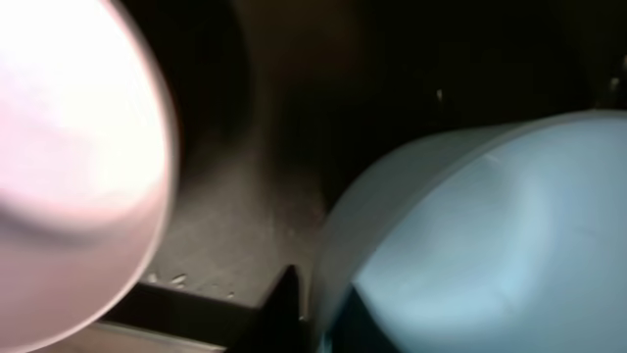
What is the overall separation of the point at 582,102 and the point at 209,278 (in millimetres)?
187

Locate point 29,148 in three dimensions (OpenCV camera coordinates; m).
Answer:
(-0.109, -0.010, 0.122)

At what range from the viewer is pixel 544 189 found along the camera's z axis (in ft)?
0.393

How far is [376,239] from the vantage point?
13.1 centimetres

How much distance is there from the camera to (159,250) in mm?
138

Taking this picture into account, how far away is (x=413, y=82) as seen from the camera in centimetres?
13.3

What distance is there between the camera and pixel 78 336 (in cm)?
14.6

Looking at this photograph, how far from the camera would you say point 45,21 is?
0.112 metres

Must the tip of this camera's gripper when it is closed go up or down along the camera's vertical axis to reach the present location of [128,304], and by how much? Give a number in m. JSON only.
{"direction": "down", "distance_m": 0.023}

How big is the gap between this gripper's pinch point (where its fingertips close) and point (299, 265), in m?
0.052

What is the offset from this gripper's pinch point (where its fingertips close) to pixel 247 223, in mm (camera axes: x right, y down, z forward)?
(-27, -14, 44)

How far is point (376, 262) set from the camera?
13.5cm

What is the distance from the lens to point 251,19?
121 mm

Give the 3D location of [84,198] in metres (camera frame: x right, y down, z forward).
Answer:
(-0.092, 0.010, 0.128)

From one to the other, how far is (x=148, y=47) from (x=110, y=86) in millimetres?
21

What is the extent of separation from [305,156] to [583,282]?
11.3cm

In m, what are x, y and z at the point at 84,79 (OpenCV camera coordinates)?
(-0.085, -0.036, 0.118)

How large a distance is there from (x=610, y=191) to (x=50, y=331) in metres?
0.180

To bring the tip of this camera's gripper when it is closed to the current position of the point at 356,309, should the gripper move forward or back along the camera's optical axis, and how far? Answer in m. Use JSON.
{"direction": "back", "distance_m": 0.025}

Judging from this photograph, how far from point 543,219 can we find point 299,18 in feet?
0.406

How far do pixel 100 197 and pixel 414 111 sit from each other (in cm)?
13.5

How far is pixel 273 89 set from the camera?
12.7cm
